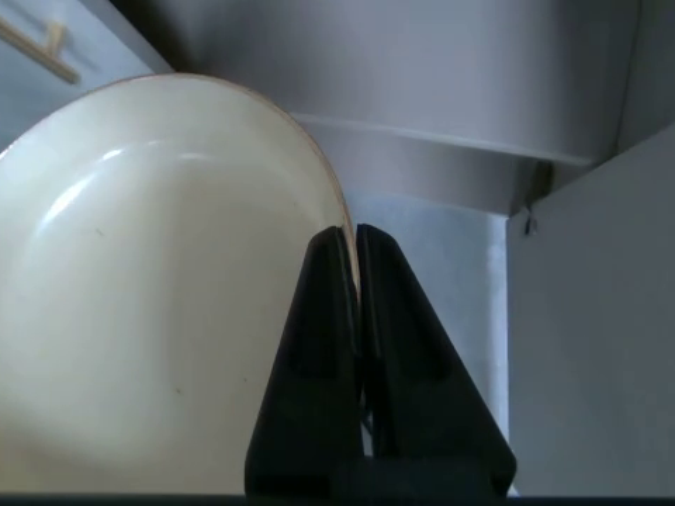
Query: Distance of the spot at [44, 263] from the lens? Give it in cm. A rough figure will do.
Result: About 16cm from the camera.
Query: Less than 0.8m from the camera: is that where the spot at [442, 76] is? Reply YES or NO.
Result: YES.
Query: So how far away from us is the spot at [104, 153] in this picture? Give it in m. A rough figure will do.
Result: I'd say 0.16m.
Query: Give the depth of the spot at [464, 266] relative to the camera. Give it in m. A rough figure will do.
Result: Somewhere near 0.85m.
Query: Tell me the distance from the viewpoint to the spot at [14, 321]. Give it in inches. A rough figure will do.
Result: 6in or so.
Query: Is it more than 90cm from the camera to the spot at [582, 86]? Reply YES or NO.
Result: NO.
